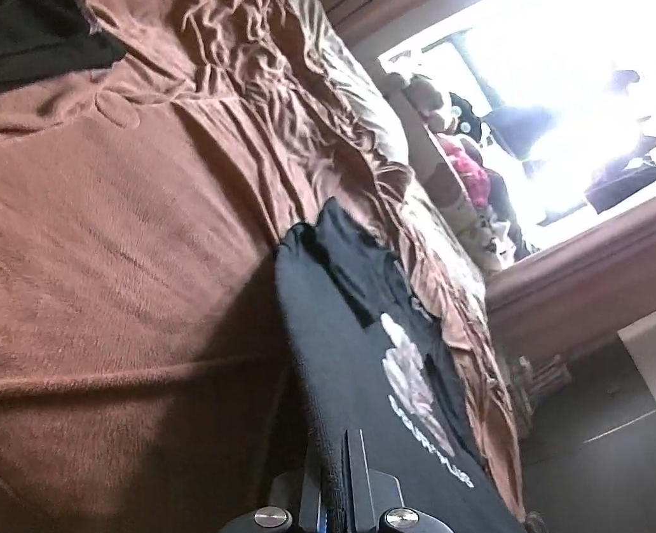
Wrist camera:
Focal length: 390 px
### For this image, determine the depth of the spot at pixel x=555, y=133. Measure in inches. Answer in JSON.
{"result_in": 76.0}

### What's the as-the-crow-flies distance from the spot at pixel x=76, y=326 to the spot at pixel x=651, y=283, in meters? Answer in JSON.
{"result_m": 2.401}

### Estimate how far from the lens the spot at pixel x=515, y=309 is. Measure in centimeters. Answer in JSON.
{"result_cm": 181.4}

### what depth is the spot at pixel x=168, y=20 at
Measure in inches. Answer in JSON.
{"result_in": 19.0}

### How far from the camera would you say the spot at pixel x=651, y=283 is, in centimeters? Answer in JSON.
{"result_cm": 162.6}

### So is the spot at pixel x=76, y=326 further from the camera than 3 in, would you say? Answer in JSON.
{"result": true}

